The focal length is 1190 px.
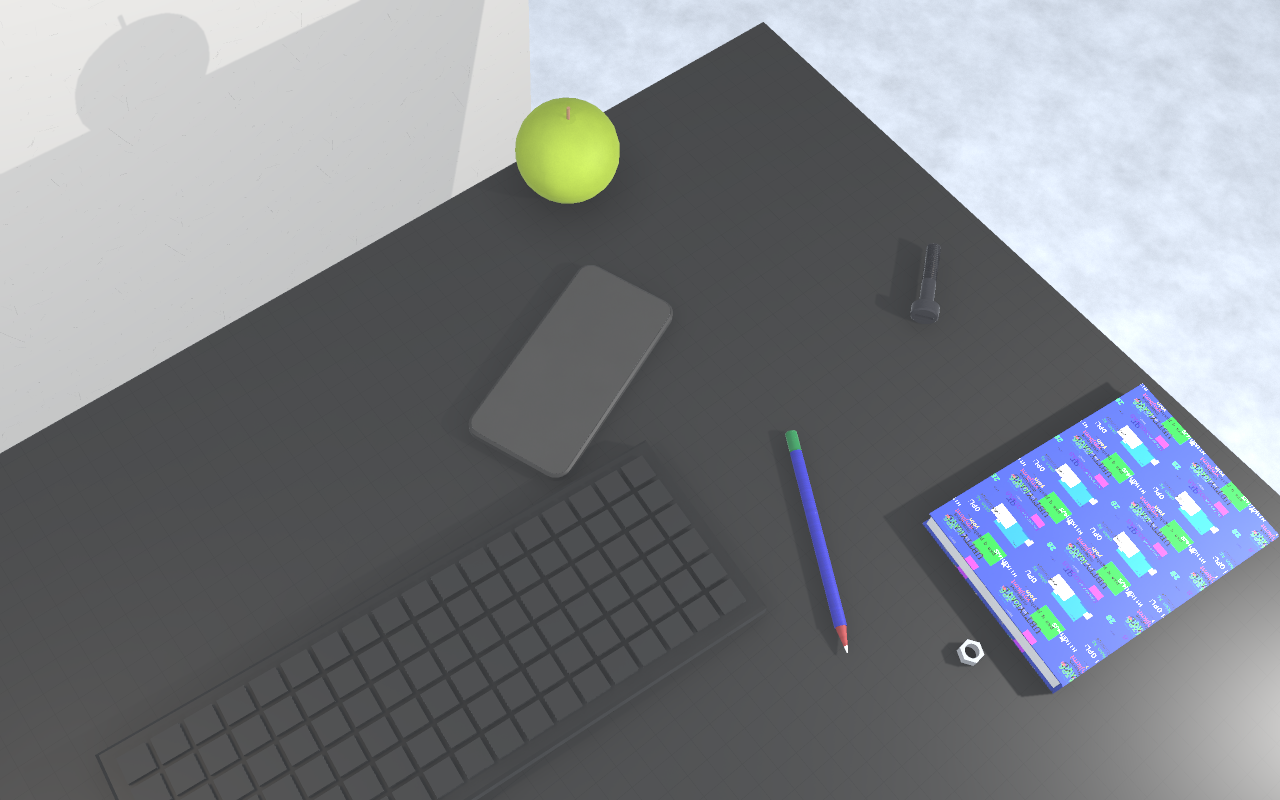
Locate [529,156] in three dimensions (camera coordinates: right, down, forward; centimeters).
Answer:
(-7.5, -16.4, 80.3)

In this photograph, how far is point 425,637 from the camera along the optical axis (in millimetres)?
681

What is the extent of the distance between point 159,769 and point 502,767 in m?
0.18

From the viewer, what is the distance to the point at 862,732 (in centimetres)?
68.6

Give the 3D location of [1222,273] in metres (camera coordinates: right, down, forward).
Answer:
(0.789, -0.171, 1.611)

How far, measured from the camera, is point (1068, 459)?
2.491 ft

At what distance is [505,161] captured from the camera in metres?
1.48

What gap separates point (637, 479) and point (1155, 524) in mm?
324

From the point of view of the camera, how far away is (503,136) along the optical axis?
4.707 ft

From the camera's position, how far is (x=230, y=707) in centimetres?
65.2

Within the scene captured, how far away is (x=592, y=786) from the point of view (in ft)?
2.17

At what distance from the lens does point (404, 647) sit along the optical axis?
67.4cm

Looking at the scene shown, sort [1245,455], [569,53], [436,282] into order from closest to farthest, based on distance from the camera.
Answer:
1. [436,282]
2. [1245,455]
3. [569,53]

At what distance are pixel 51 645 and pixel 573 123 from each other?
0.45 metres

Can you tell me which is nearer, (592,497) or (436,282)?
(592,497)

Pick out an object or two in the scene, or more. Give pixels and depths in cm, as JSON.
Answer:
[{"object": "book", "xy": [1098, 535], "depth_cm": 73.6}, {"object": "phone", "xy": [571, 372], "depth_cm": 77.5}]

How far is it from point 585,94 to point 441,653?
3.824 ft

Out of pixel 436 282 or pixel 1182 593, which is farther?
pixel 436 282
